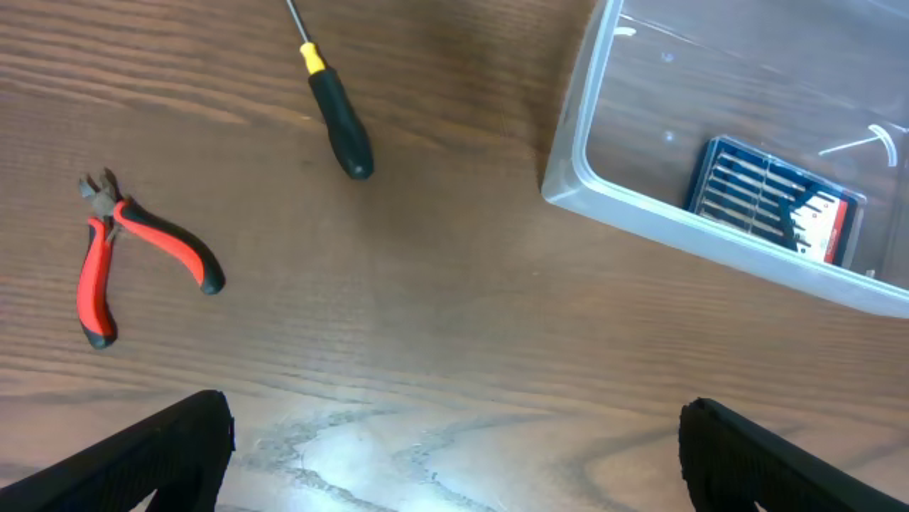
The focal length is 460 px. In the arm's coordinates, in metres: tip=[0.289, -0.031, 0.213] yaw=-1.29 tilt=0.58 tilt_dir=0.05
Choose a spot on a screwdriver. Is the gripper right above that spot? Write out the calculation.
Screwdriver: at (348, 137)
Spot straight below the gripper: (407, 341)
Gap right in the picture ≈ -0.042 m
Gap up in the picture ≈ 0.135 m
Picture right, in the arm's axes = (cos(yaw), sin(yaw)) = (cos(-1.29), sin(-1.29)) = (0.277, -0.961)
Picture up, in the arm's axes = (-sin(yaw), cos(yaw)) = (0.961, 0.277)
Move = gap right × picture right + gap up × picture up = -0.042 × (0.277, -0.961) + 0.135 × (0.961, 0.277) = (0.118, 0.078) m
Goal = tip + move = (0.289, -0.031) + (0.118, 0.078) = (0.407, 0.047) m
Distance to move = √(0.118² + 0.078²) = 0.141 m
Lined up (within 0.02 m)? 0.141 ≥ 0.02, so no
